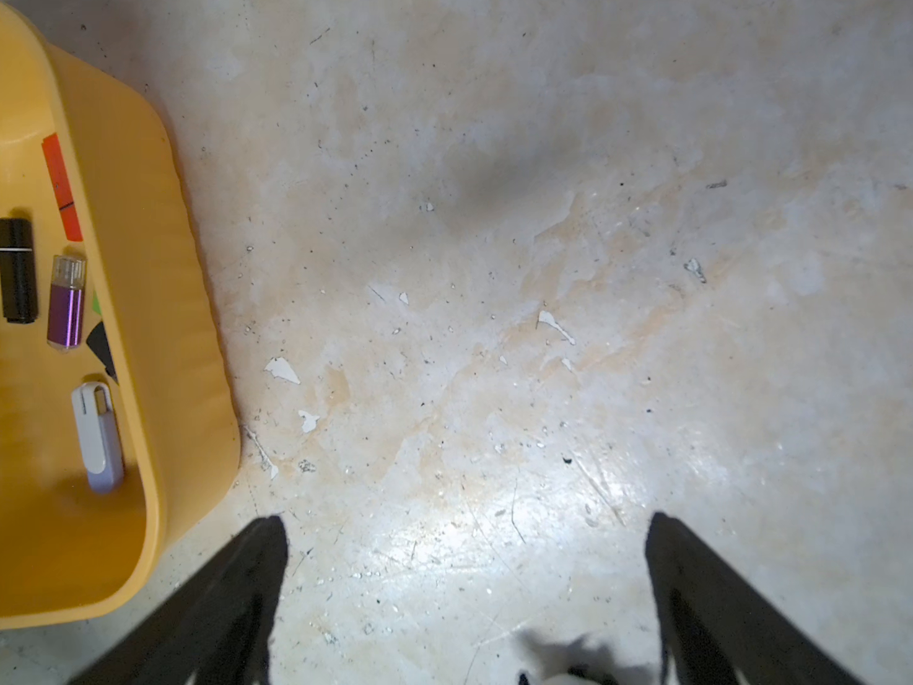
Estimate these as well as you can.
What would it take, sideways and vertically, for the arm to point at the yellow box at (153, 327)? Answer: 12.8cm to the left and 0.0cm up.
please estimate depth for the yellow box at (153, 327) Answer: ~18.0cm.
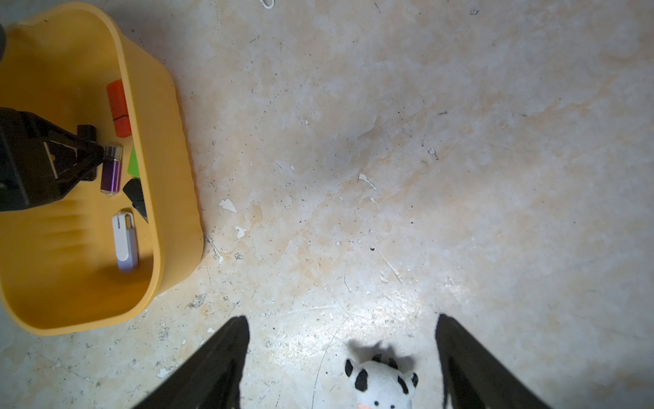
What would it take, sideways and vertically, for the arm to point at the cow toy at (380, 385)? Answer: 4.1cm to the right and 12.9cm down.
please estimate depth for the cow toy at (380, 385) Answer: ~19.3cm.
